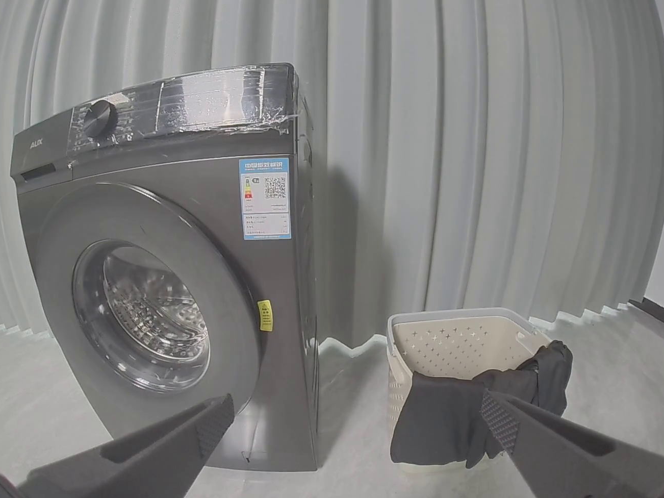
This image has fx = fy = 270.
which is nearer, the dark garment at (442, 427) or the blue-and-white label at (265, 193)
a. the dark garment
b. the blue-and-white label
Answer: b. the blue-and-white label
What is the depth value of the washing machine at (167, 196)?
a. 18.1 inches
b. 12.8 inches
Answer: b. 12.8 inches
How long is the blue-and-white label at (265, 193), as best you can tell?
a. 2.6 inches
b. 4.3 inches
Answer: b. 4.3 inches
